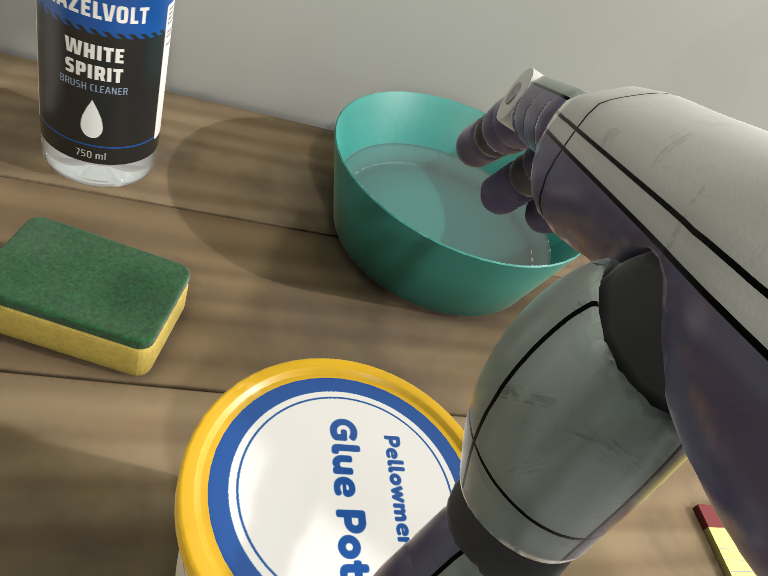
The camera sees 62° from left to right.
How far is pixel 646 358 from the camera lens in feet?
0.254

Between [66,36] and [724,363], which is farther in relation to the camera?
[66,36]

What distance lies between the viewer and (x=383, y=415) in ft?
0.822

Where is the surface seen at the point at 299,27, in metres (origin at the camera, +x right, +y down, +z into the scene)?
(-0.071, -0.219, 0.535)

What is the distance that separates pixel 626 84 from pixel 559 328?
23.66 inches

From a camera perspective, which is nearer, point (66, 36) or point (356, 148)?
point (66, 36)

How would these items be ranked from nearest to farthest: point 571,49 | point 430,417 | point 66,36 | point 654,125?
point 654,125 → point 430,417 → point 66,36 → point 571,49

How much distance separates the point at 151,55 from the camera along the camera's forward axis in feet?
1.289

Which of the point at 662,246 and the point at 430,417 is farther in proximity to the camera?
the point at 430,417

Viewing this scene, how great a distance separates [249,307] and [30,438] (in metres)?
0.147

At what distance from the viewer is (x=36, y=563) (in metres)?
0.273

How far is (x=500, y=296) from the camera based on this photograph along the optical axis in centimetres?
45.1

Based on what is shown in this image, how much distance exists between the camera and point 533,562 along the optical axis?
0.100 m

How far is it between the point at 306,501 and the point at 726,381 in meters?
0.176

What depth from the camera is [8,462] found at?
29.8cm

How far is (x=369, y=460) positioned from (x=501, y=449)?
15.0 centimetres

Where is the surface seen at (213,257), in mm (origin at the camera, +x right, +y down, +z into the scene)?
(-116, -21, 434)

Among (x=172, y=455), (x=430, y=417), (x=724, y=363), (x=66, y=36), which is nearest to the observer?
(x=724, y=363)

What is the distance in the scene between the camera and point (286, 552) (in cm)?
20.1

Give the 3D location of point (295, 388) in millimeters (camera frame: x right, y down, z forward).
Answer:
(-34, 39, 246)

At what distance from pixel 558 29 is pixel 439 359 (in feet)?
1.068

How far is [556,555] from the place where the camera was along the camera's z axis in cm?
9.7

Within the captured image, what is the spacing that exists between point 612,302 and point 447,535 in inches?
2.03
